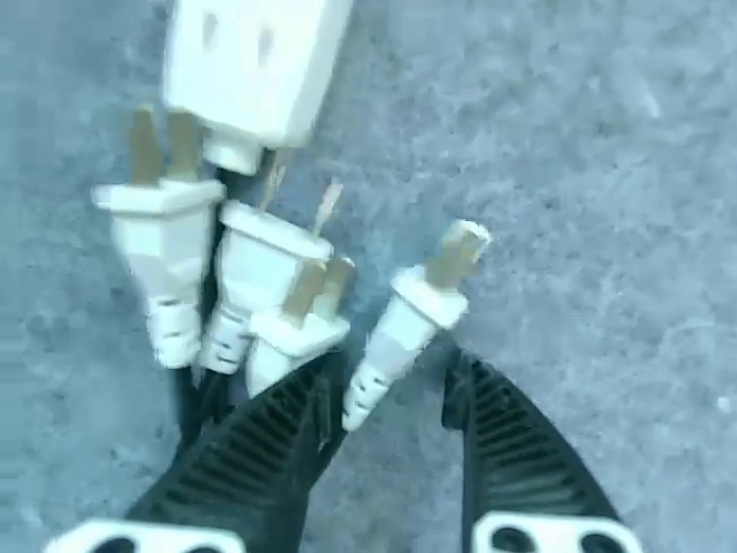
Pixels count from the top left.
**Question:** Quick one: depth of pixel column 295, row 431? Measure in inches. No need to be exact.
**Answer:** Depth: 4 inches.

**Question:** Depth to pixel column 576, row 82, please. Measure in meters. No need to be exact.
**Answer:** About 0.11 meters.

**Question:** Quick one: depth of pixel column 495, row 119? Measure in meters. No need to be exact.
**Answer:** Pixel column 495, row 119 sits about 0.11 meters away.

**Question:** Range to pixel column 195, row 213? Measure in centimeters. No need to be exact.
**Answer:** Its depth is about 10 centimeters.

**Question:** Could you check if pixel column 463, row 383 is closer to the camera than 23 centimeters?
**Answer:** Yes.

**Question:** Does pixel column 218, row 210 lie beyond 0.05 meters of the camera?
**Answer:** Yes.

